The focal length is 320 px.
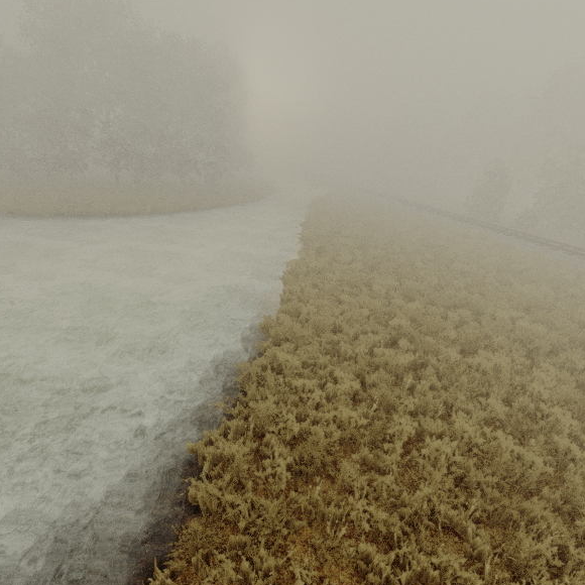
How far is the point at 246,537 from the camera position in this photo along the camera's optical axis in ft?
13.4

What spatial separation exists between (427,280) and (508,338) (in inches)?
183

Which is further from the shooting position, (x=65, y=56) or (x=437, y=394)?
(x=65, y=56)

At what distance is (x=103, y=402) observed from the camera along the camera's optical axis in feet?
22.2

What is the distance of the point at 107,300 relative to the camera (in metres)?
11.4

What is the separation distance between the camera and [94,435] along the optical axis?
5.96 meters

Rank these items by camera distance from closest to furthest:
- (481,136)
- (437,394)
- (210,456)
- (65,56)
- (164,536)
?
(164,536), (210,456), (437,394), (65,56), (481,136)

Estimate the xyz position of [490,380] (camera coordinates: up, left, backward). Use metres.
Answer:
(-2.09, -4.69, -7.53)

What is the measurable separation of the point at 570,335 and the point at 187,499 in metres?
11.5

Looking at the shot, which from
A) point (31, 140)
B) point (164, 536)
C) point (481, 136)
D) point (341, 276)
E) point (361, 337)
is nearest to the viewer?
point (164, 536)

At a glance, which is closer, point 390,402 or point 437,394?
point 390,402

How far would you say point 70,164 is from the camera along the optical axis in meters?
32.3

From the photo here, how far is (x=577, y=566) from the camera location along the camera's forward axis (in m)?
4.09

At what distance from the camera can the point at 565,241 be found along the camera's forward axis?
26.6m

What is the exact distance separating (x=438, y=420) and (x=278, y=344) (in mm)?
4285

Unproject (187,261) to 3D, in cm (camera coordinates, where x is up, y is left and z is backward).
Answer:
(148, 513, -1585)

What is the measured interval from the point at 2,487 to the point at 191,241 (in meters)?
15.4

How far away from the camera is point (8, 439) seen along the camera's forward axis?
5.84 metres

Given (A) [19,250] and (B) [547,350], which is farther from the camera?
(A) [19,250]
